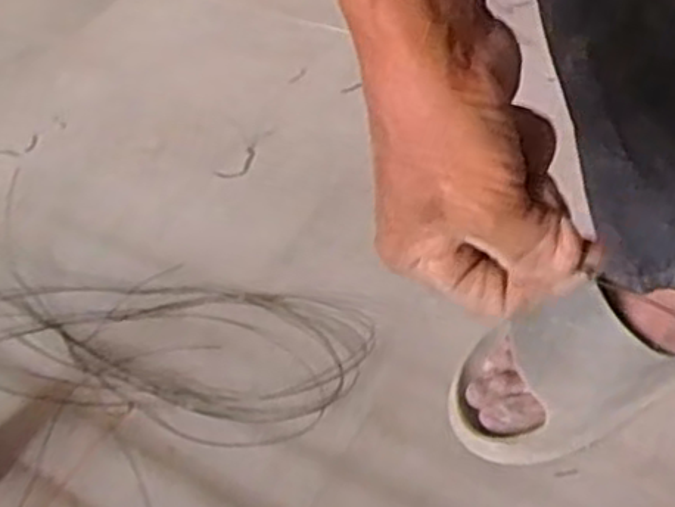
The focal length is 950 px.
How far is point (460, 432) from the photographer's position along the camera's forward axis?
69.0 centimetres

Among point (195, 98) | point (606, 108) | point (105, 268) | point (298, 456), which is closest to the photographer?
point (606, 108)

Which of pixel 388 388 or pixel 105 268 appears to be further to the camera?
pixel 105 268

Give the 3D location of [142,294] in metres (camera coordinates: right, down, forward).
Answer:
(-0.162, 0.032, 0.850)

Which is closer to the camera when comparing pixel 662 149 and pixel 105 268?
pixel 662 149

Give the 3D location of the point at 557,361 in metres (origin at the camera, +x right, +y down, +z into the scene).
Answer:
(0.156, 0.077, 0.666)

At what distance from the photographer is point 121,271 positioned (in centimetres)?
87.7

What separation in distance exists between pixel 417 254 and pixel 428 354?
407 mm

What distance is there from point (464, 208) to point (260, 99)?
701 mm

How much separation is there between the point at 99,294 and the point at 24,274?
76 millimetres

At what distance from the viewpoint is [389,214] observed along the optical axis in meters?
0.346

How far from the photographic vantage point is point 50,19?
119.7cm

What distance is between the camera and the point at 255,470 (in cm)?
71.7

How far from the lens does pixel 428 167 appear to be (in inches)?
12.83

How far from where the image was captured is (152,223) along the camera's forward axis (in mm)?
915

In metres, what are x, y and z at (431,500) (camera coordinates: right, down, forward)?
(0.067, 0.171, 0.682)

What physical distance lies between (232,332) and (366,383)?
0.129 meters

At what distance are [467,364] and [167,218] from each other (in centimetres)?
33.9

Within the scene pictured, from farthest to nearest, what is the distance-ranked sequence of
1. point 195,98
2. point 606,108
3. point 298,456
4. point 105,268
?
point 195,98, point 105,268, point 298,456, point 606,108

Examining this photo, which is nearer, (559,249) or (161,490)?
(559,249)

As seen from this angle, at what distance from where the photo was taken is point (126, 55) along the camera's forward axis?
1121 mm

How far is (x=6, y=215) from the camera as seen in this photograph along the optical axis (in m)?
0.937

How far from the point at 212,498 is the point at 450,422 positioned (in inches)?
6.82
